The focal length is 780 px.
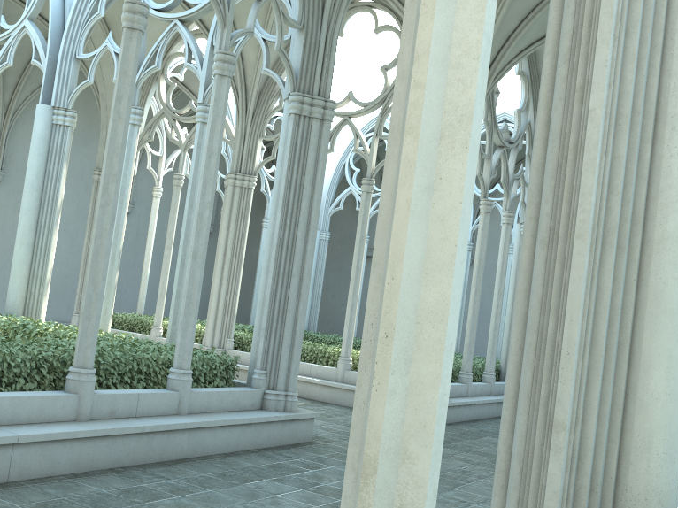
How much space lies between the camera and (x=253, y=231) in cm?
2953

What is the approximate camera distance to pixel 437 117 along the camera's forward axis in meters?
1.59

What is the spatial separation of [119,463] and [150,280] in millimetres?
18839

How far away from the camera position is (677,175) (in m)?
2.86

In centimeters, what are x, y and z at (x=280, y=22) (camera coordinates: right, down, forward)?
(-67, -263, 896)

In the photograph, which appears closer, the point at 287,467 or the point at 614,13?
the point at 614,13

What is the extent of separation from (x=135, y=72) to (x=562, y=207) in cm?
503

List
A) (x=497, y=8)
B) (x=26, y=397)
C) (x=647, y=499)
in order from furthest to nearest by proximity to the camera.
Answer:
(x=497, y=8) → (x=26, y=397) → (x=647, y=499)

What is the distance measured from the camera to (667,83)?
2910 millimetres

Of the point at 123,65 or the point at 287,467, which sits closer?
the point at 123,65

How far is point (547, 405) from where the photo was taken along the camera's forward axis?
2.84m

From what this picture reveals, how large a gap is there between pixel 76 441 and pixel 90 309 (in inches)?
44.8

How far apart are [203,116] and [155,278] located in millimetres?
15701

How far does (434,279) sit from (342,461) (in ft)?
23.4

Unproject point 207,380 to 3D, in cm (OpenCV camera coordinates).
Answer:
(-147, 141, 870)

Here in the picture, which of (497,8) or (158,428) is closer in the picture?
(158,428)

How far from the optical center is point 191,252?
25.9 ft

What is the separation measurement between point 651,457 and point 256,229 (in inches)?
1073

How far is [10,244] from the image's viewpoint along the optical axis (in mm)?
20492

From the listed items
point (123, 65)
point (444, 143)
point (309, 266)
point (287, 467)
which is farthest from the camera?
point (309, 266)

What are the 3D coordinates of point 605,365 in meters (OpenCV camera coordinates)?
(0.95, 0.40, 2.80)

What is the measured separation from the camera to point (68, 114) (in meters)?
11.7

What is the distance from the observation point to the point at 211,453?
306 inches
